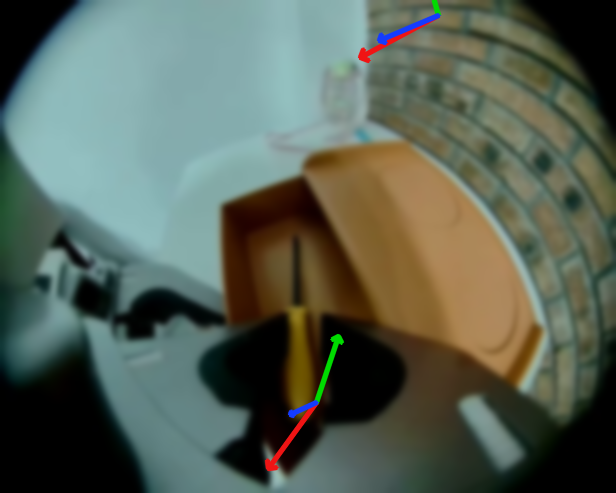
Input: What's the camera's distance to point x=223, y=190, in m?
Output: 0.242m
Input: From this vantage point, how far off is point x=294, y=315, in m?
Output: 0.103m
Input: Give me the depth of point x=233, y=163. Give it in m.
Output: 0.290m
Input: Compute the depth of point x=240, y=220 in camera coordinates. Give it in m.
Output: 0.160m
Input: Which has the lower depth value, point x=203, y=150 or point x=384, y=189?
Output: point x=384, y=189
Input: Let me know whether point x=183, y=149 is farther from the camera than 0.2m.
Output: yes
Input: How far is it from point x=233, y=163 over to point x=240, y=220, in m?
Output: 0.224m
